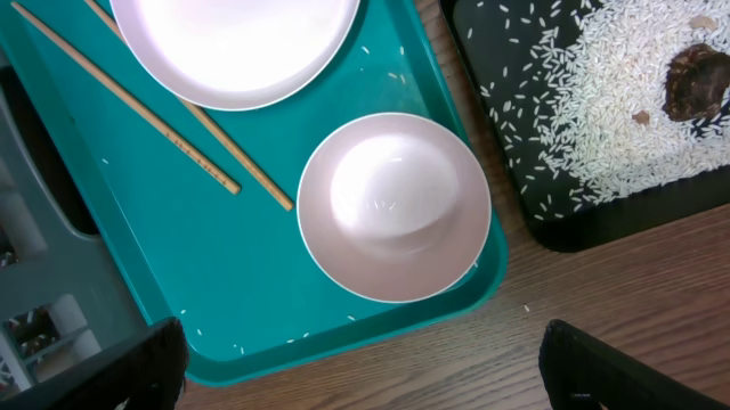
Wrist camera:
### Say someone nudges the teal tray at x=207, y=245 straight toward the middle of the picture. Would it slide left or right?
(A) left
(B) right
(B)

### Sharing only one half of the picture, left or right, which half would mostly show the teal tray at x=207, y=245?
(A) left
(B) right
(A)

